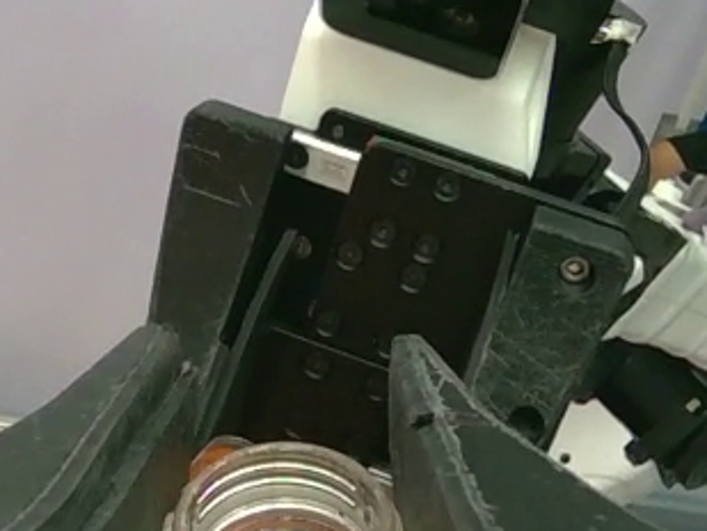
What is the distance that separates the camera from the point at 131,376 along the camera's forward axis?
0.391 feet

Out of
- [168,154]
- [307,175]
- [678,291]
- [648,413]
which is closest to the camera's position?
[307,175]

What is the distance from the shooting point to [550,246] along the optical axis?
20.4 cm

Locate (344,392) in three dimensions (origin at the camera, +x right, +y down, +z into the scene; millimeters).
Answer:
(-2, 29, 231)

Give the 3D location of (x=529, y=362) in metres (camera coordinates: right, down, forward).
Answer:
(0.036, 0.020, 0.206)

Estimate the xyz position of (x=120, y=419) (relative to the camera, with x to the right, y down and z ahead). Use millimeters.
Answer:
(-25, 16, 104)

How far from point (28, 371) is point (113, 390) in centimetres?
77.0

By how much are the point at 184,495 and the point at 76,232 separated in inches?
26.34

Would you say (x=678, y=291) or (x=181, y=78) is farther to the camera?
(x=181, y=78)

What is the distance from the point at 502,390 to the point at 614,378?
390mm

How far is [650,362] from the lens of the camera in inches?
22.19

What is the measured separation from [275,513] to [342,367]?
10.4cm

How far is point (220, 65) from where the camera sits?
69.4cm

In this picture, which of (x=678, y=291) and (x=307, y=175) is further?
(x=678, y=291)

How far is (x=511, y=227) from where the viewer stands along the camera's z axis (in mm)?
213

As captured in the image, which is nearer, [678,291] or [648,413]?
[678,291]

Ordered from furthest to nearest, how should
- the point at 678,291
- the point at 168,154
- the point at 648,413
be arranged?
the point at 168,154, the point at 648,413, the point at 678,291

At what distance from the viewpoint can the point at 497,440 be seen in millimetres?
99

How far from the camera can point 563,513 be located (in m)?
0.081

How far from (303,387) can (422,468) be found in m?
0.132

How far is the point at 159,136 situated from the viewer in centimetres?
72.2

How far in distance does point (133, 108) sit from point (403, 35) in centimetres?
53.0

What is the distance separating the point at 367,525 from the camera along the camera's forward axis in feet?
0.412
